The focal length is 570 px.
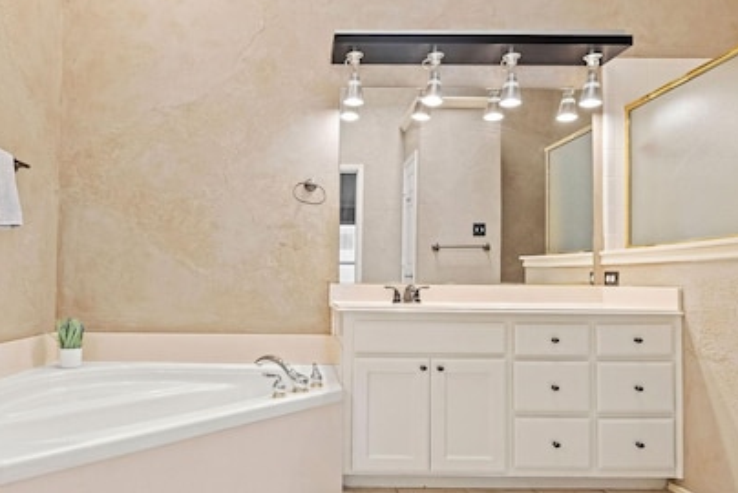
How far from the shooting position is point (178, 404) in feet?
7.94

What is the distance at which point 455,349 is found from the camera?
2471 mm

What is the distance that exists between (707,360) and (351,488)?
5.09ft

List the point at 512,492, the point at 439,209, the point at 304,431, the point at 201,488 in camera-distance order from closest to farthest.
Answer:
1. the point at 201,488
2. the point at 304,431
3. the point at 512,492
4. the point at 439,209

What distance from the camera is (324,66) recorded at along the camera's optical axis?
299cm

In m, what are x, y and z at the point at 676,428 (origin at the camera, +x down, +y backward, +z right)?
(0.78, -2.55, 1.30)

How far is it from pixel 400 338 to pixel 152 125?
1646 mm

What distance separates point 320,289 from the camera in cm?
293

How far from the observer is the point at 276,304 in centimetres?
289

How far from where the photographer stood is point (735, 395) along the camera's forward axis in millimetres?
2289

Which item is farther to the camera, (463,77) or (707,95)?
(463,77)

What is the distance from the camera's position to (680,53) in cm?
321

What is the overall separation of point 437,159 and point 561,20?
100cm

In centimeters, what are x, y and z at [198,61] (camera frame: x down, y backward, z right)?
(-95, -289, -88)

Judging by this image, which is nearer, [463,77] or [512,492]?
[512,492]

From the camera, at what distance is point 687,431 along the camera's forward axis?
8.30ft

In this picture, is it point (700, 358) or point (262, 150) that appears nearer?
point (700, 358)

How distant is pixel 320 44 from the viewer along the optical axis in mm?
2985

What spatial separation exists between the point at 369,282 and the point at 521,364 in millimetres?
847

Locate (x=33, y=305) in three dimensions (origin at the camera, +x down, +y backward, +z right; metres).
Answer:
(0.27, -2.45, -1.54)

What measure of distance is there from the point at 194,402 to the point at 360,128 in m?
1.59

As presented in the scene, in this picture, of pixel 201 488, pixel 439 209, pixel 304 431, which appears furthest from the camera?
pixel 439 209

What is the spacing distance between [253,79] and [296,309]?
121 cm
